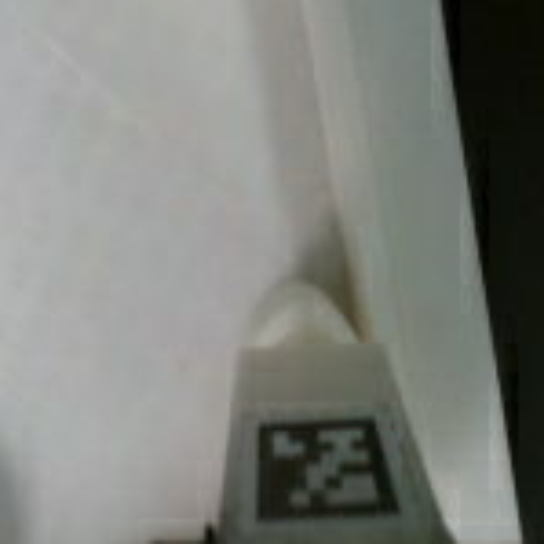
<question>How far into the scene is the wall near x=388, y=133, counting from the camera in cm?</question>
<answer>13.3</answer>
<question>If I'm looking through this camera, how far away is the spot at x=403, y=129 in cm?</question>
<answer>13.3</answer>
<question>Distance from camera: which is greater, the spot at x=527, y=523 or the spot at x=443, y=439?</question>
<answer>spot at x=527, y=523</answer>
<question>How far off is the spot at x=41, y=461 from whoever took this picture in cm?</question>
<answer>15.8</answer>
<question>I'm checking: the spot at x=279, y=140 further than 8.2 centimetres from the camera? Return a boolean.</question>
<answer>True</answer>
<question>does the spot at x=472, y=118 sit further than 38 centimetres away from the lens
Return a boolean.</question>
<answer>False</answer>
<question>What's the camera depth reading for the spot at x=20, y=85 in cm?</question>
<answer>15.3</answer>
